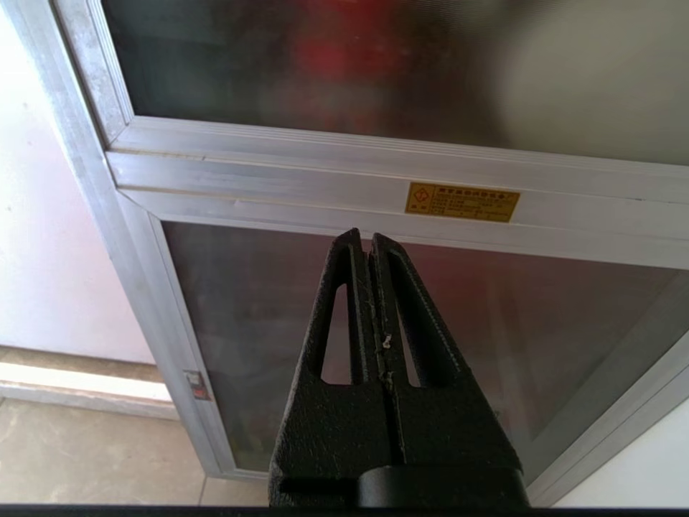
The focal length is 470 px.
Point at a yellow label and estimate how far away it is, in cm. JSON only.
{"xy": [435, 199], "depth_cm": 39.2}
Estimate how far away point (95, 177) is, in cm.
41.8
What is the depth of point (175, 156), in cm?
39.4
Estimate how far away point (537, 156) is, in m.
0.361
